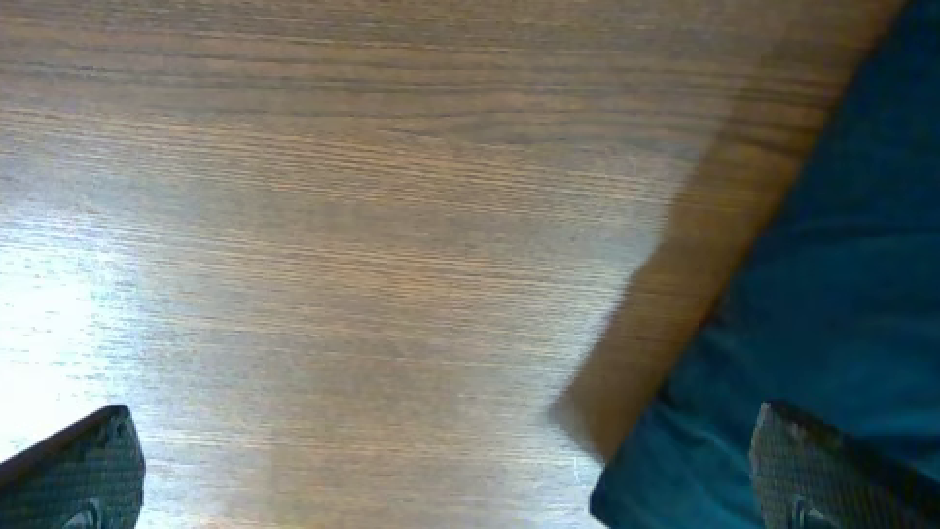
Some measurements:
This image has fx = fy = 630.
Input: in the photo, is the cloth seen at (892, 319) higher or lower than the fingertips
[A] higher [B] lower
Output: A
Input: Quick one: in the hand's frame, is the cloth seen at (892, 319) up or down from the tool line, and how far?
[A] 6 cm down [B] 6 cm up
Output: A
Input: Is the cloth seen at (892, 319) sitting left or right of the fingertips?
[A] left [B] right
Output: B
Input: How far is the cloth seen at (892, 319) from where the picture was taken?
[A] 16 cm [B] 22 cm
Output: B
